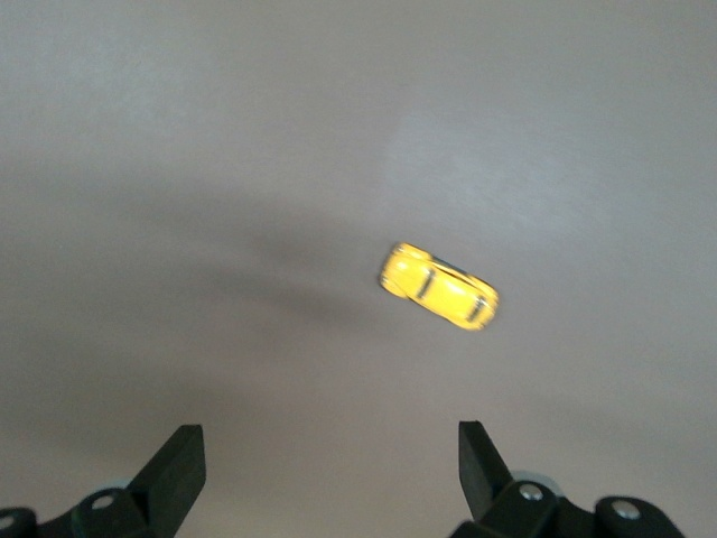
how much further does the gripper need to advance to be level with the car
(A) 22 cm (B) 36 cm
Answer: (A) 22 cm
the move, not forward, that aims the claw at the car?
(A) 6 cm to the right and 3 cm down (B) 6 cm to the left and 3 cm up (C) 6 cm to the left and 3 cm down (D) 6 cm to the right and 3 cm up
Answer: (D) 6 cm to the right and 3 cm up
